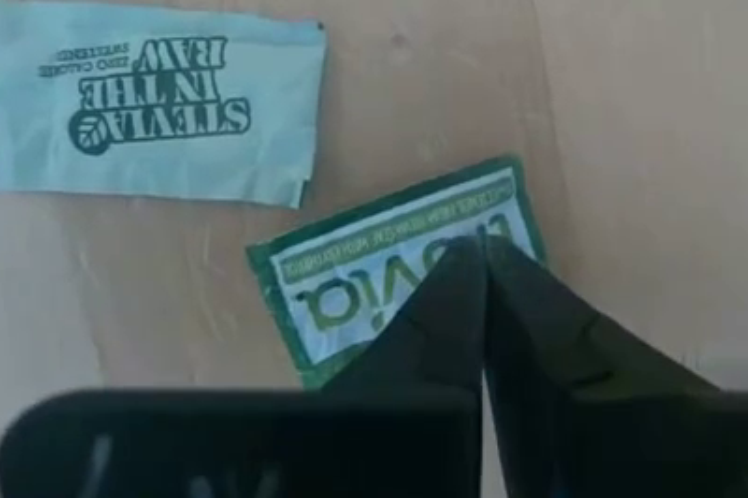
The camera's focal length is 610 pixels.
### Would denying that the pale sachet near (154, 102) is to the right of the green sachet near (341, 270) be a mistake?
no

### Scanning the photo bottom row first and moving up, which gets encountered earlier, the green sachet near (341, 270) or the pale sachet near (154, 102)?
the green sachet

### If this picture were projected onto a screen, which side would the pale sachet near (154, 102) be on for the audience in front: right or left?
left

